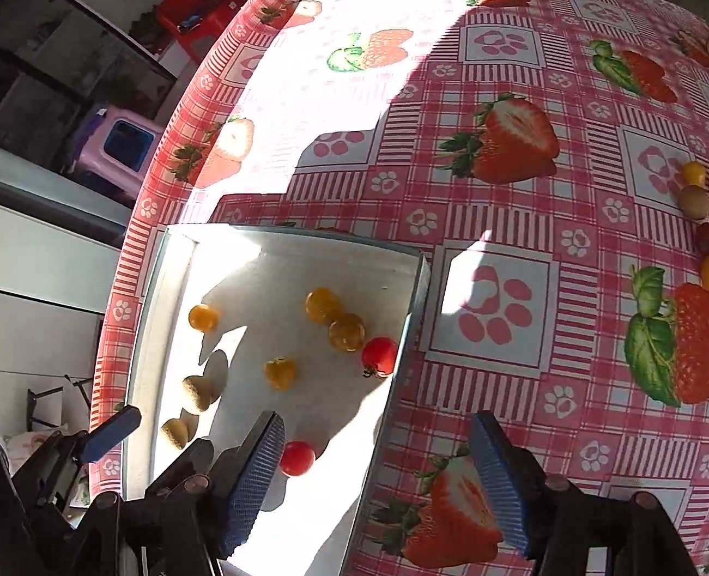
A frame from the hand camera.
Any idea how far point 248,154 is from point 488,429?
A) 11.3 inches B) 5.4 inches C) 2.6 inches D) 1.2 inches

A

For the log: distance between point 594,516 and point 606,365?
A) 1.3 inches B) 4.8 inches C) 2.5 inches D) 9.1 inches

B

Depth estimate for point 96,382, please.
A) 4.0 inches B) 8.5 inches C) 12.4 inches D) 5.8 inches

B

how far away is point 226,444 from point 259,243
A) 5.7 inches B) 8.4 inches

A

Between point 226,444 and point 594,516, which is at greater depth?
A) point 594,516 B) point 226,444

B

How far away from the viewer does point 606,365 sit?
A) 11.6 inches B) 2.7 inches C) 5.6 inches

C

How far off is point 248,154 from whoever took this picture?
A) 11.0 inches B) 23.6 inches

A

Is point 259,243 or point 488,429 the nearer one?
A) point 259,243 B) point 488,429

B

